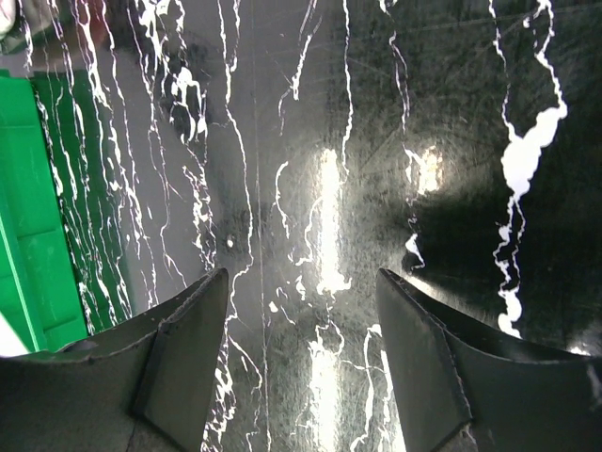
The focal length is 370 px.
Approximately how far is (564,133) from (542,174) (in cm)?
1.3

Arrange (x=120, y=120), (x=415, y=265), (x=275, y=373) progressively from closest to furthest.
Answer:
(x=415, y=265) < (x=275, y=373) < (x=120, y=120)

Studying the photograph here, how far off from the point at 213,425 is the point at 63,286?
29.1 cm

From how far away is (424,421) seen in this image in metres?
0.091

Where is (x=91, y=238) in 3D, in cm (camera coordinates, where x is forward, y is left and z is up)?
(40.3, 23.5, -1.0)

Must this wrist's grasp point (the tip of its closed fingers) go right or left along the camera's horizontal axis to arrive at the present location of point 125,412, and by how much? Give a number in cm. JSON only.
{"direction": "left", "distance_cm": 3.1}

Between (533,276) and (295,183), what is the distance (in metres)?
0.109

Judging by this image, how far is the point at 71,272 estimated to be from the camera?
0.473 meters

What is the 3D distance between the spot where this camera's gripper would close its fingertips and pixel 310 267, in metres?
0.043

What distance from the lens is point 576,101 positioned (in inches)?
4.14

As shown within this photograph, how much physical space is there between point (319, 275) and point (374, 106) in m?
0.086

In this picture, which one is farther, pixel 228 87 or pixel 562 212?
pixel 228 87

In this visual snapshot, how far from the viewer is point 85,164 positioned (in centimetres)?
36.2

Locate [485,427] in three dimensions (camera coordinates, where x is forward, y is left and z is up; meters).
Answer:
(0.064, -0.032, -0.035)

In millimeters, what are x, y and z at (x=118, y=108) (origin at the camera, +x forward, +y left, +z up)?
(287, 146, 95)

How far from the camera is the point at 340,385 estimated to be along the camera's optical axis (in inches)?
7.85

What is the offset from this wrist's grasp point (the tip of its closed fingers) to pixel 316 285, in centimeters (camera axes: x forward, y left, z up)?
(4.3, -0.8, -1.0)

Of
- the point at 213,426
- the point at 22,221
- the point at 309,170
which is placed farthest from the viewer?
the point at 22,221

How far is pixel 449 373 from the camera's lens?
0.075 m

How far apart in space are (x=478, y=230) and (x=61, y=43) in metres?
0.382

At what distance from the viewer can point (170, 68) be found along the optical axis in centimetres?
22.9

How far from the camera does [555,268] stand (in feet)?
0.390

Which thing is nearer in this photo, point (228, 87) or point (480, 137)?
point (480, 137)

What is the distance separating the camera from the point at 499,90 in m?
0.117

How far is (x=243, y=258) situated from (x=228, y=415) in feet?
0.492

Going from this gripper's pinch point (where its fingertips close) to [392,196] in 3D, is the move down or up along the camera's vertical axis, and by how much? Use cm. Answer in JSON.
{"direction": "up", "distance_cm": 3.3}

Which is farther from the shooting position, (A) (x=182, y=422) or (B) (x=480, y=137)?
(B) (x=480, y=137)
